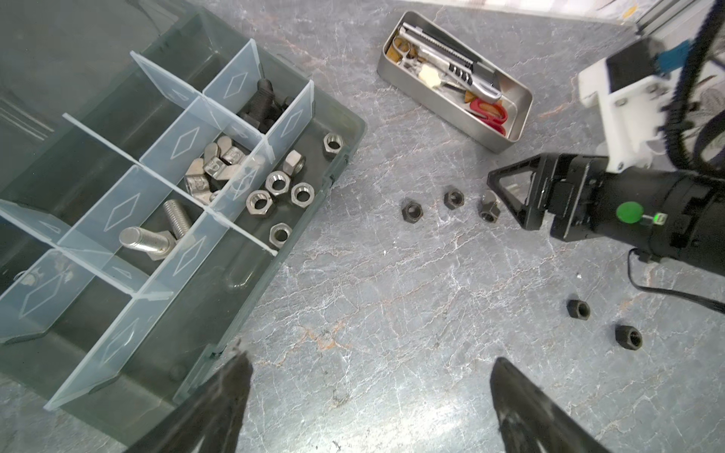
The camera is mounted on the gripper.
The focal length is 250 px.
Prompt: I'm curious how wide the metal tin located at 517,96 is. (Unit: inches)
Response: 3.8

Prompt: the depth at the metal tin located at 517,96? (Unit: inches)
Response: 13.8

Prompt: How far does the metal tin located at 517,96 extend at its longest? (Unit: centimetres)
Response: 20.7

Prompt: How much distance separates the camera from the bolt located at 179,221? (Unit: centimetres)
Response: 22.9

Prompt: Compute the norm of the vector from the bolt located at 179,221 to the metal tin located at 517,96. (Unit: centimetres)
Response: 42.7

